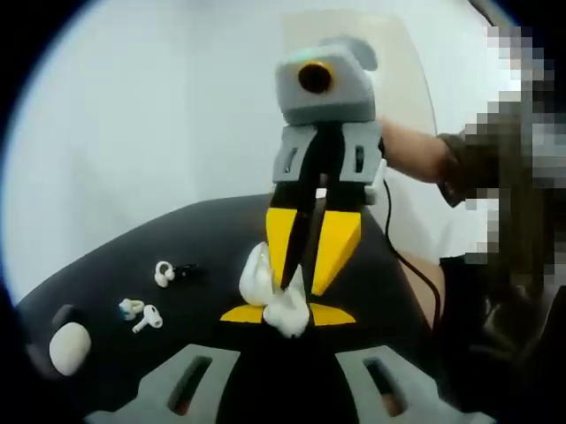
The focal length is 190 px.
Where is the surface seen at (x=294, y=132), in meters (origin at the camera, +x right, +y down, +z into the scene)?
(0.005, -0.072, 0.150)

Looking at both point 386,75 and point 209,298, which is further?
point 386,75

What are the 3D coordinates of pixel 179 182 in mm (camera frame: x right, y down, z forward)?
(-469, -148, 694)

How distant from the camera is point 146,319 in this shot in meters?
0.10

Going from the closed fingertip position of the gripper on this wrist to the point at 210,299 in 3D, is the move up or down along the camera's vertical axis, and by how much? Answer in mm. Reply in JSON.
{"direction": "down", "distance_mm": 23}

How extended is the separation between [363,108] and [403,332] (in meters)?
0.16

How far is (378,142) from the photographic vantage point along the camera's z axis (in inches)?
4.58

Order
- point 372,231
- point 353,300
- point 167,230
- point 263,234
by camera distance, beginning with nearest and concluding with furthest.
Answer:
point 353,300 < point 372,231 < point 263,234 < point 167,230

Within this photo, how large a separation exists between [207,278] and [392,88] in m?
0.80

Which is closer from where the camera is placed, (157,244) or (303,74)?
(303,74)

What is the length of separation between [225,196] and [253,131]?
304 millimetres

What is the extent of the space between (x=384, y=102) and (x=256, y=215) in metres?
0.62

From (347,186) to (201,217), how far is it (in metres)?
0.46

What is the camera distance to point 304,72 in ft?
0.33

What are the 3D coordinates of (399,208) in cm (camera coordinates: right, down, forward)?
(43.7, -3.2, 64.8)

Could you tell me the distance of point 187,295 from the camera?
151 mm

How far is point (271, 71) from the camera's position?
580 mm

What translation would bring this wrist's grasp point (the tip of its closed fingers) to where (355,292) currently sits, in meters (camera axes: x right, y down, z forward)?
(0.056, 0.010, 0.011)

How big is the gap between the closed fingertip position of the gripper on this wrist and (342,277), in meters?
0.06

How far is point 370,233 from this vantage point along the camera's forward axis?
9.51 inches

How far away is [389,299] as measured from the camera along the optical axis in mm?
117

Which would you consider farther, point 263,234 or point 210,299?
point 263,234

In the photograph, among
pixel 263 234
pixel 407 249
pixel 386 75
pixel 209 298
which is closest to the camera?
pixel 209 298

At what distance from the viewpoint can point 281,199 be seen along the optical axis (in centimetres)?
12.2

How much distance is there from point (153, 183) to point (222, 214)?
14.39 inches

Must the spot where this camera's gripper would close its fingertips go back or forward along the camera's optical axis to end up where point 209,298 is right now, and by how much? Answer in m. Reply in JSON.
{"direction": "forward", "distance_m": 0.024}

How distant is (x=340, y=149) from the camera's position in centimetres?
12.5
